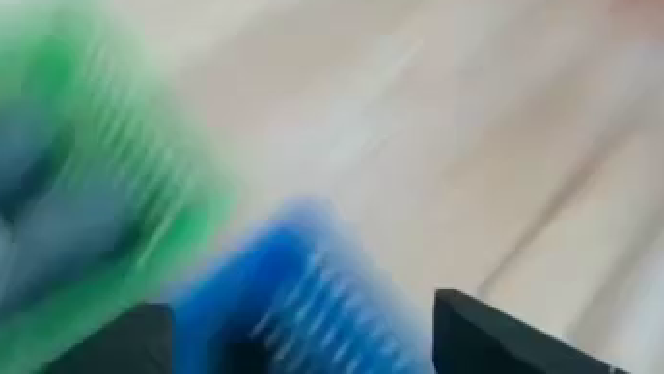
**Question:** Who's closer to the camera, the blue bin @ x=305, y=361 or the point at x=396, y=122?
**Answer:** the blue bin @ x=305, y=361

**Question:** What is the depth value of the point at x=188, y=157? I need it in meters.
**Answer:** approx. 0.266 meters

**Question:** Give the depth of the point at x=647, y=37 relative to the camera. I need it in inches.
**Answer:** approx. 16.0 inches

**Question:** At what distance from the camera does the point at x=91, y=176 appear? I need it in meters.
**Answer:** approx. 0.241 meters

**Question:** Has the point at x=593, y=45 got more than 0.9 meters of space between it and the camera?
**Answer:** no

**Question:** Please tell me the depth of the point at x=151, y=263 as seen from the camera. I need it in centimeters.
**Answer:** approx. 24.1 centimeters

